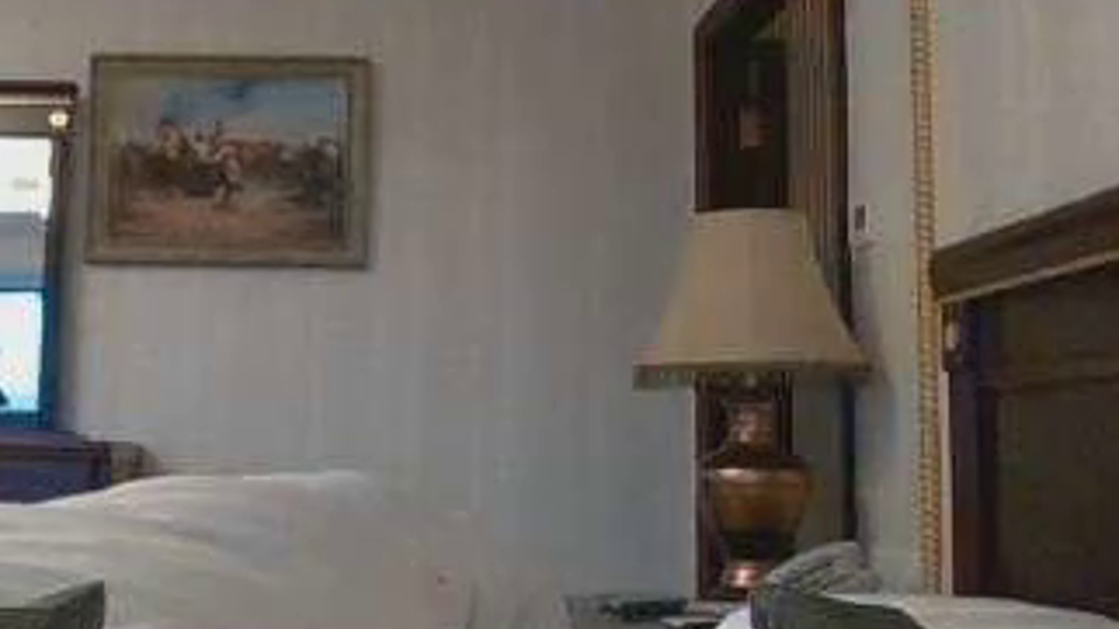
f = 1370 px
the framed painting span across (m): 0.77
measured depth of the lamp (m): 2.36
